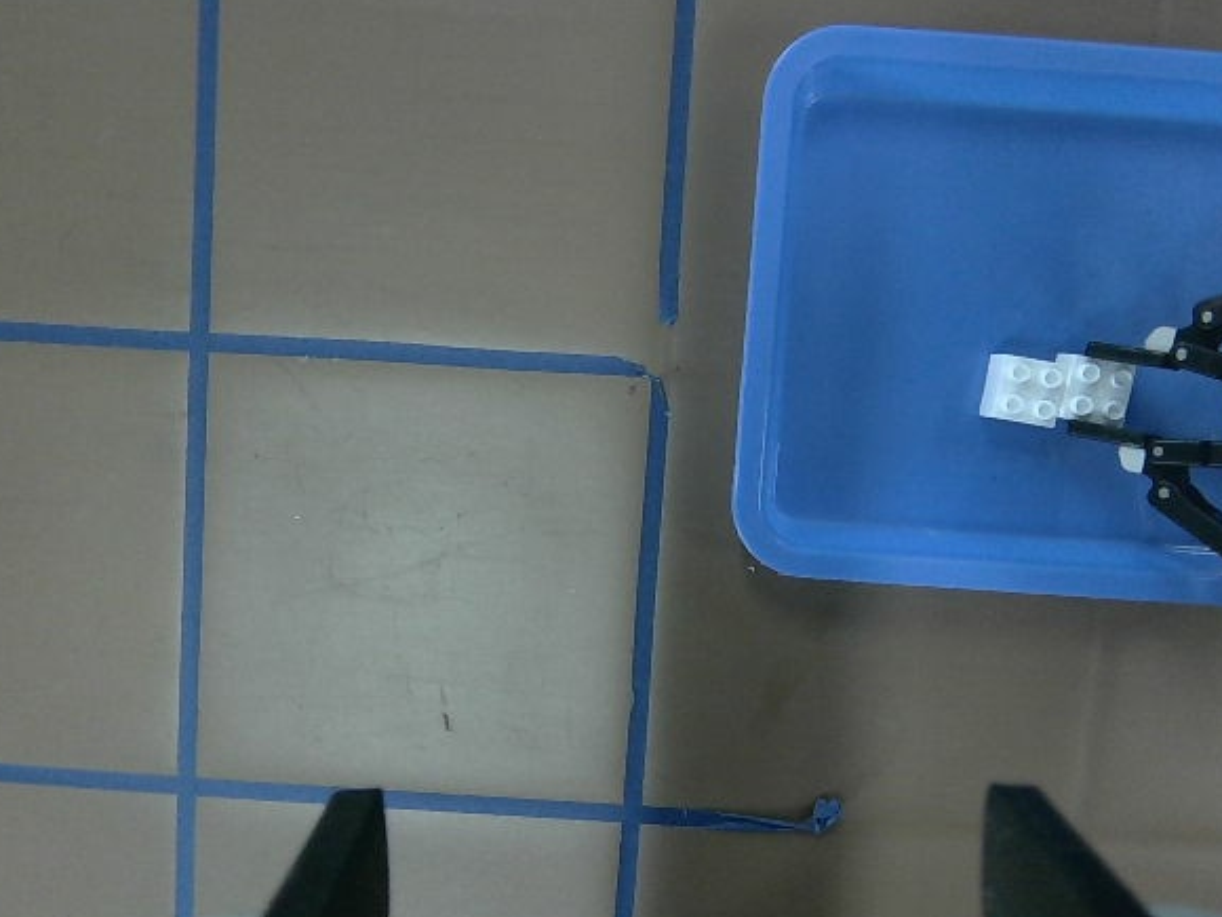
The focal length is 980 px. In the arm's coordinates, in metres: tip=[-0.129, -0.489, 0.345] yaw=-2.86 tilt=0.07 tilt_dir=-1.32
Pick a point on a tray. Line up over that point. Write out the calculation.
Tray: pixel (947, 190)
Spot straight below the gripper: (642, 529)
Gap right in the image ~ 0.158 m
Gap up in the image ~ 0.171 m
Image right, in the arm's axes = (cos(yaw), sin(yaw)) = (cos(-2.86), sin(-2.86)) = (-0.961, -0.278)
Image up, in the arm's axes = (-sin(yaw), cos(yaw)) = (0.278, -0.961)
Move = gap right * image right + gap up * image up = 0.158 * (-0.961, -0.278) + 0.171 * (0.278, -0.961) = (-0.104, -0.208) m
New position = tip + move = (-0.129, -0.489) + (-0.104, -0.208) = (-0.233, -0.697) m
Distance to move = sqrt((-0.104)**2 + (-0.208)**2) = 0.233 m
Already lined up (within 0.02 m)? 0.233 >= 0.02, so no
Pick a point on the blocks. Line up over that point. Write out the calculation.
Blocks: pixel (1062, 384)
Spot straight below the gripper: (642, 529)
Gap right in the image ~ 0.209 m
Gap up in the image ~ 0.072 m
Image right, in the arm's axes = (cos(yaw), sin(yaw)) = (cos(-2.86), sin(-2.86)) = (-0.961, -0.278)
Image up, in the arm's axes = (-sin(yaw), cos(yaw)) = (0.278, -0.961)
Move = gap right * image right + gap up * image up = 0.209 * (-0.961, -0.278) + 0.072 * (0.278, -0.961) = (-0.181, -0.127) m
New position = tip + move = (-0.129, -0.489) + (-0.181, -0.127) = (-0.310, -0.616) m
Distance to move = sqrt((-0.181)**2 + (-0.127)**2) = 0.221 m
Already lined up (within 0.02 m)? 0.221 >= 0.02, so no
